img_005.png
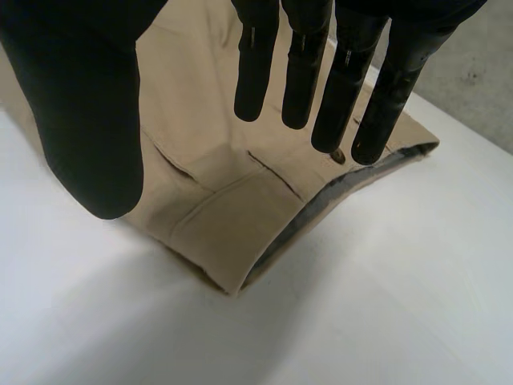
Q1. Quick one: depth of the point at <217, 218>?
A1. ~20.1 cm

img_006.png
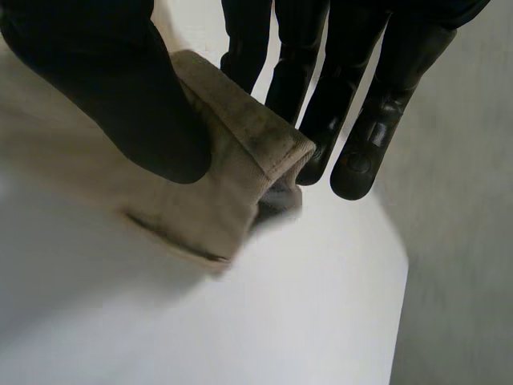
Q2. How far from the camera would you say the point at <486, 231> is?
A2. ~60.8 cm

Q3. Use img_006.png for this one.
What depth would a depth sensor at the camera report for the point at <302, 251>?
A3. ~38.0 cm

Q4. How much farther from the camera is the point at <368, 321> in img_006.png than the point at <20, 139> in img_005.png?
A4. 24.9 cm

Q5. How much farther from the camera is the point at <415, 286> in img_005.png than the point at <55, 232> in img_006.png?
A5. 3.2 cm

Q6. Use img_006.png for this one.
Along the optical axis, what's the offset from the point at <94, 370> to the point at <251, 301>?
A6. ~11.1 cm

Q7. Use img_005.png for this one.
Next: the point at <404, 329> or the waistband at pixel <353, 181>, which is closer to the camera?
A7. the point at <404, 329>

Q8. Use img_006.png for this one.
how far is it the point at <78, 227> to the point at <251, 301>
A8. ~16.0 cm

